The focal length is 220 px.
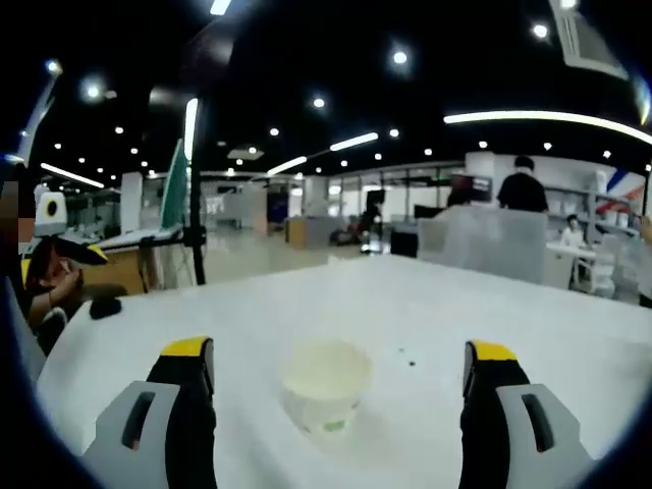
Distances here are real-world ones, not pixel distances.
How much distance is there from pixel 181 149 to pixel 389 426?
686mm

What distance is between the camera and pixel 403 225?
15.020ft

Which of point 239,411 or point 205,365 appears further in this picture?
point 239,411

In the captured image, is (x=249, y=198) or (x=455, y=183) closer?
(x=455, y=183)

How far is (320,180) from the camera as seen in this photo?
18.968 ft

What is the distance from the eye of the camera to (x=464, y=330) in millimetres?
319

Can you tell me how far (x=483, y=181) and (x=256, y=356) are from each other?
2.96 m

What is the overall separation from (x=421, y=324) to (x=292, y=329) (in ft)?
0.76

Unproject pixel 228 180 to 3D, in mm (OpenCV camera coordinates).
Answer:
(-3180, -1974, 5618)

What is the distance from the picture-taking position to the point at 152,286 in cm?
138.4

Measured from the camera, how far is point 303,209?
18.812 ft

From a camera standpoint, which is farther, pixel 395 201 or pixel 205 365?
pixel 395 201

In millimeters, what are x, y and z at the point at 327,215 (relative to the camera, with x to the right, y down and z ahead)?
(-222, -840, 5643)

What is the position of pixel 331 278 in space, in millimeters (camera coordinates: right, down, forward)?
(-13, 92, 631)

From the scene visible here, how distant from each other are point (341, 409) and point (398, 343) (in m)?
0.21

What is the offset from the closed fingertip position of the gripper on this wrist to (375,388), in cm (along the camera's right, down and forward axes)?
(3.5, 10.9, 8.2)

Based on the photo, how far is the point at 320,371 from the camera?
0.14m

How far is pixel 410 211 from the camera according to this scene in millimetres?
5577

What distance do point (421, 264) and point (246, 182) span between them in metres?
6.00

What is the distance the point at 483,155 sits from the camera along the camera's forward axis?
3.69 meters

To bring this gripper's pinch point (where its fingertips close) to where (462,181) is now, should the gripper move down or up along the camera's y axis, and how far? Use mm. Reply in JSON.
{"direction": "up", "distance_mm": 884}

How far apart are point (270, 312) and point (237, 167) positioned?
20.616 ft

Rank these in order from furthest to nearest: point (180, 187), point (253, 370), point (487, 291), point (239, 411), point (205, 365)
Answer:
point (180, 187) > point (487, 291) > point (253, 370) > point (239, 411) > point (205, 365)

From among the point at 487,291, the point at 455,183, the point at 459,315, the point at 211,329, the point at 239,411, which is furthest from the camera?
the point at 455,183

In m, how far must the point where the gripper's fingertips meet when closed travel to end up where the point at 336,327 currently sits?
0.24

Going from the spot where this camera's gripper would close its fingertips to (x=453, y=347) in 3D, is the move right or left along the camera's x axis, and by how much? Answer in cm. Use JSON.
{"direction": "right", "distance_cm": 17.2}

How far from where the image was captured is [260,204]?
5.86 metres
